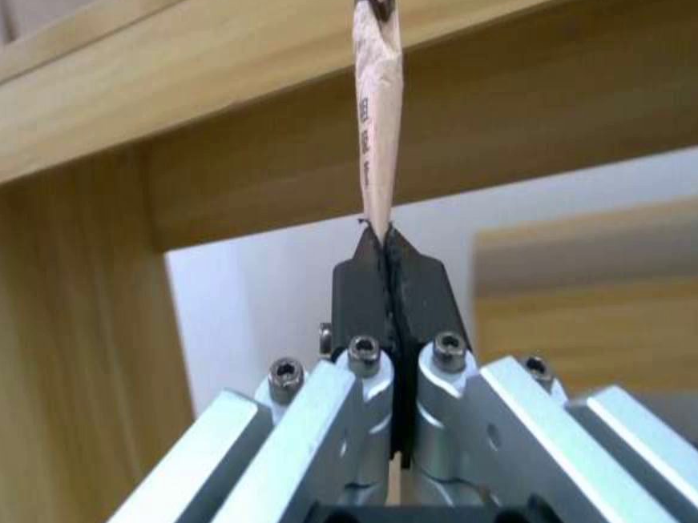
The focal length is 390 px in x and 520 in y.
Question: depth from camera for the point at 15,139
Round it.
Answer: 0.36m

Question: Does the point at 164,13 or the point at 517,249 sit farther from the camera?
Answer: The point at 517,249

Question: Compared with the point at 73,143, is the point at 244,377 farther from the camera?
Answer: Yes

